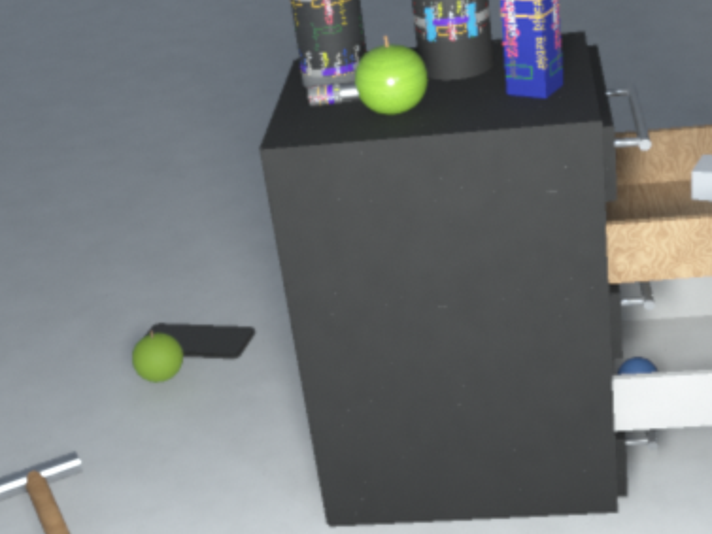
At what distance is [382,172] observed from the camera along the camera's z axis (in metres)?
1.22

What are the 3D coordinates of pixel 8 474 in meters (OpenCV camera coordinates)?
(-0.404, 0.242, 1.551)

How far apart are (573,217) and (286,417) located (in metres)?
0.54

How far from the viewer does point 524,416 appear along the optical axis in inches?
52.61

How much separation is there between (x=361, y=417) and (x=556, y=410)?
0.20 meters

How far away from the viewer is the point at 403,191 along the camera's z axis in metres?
1.23

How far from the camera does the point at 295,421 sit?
1.62 m

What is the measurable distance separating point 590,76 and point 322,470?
48.7cm

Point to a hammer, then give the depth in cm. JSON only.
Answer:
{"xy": [53, 527], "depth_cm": 144.9}

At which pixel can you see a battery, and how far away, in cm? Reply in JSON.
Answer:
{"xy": [333, 93], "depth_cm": 129.7}

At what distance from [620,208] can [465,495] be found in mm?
344

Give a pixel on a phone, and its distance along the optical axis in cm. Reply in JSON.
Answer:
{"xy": [208, 338], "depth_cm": 180.8}

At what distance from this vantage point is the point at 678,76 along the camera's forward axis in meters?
2.46

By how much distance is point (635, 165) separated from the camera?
144.3cm

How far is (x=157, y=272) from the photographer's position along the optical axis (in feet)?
6.64

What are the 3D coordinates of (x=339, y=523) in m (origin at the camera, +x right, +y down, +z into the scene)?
(-0.018, 0.276, 1.423)

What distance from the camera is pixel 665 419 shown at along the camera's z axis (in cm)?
134.1
